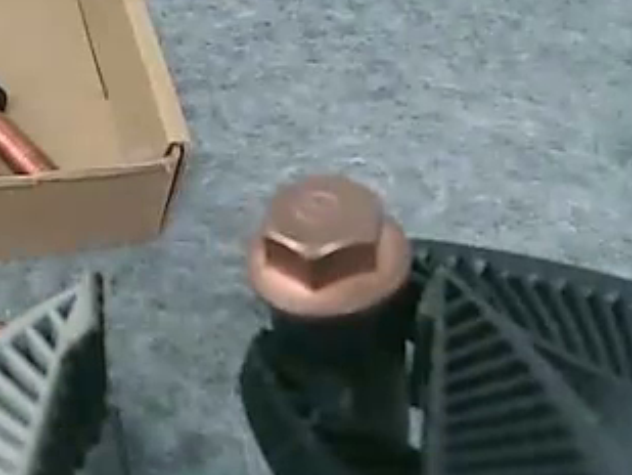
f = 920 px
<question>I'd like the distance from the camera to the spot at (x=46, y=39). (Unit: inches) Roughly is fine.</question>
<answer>13 inches</answer>
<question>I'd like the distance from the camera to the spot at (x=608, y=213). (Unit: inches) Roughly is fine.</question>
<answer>13 inches</answer>
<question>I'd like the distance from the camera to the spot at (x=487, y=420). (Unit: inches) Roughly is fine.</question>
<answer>4 inches</answer>
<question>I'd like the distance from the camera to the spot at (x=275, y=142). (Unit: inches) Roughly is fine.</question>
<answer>12 inches</answer>
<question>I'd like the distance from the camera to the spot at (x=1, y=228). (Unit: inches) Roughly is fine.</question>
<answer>10 inches</answer>
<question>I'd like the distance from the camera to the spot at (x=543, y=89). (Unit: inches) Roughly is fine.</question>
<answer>14 inches</answer>
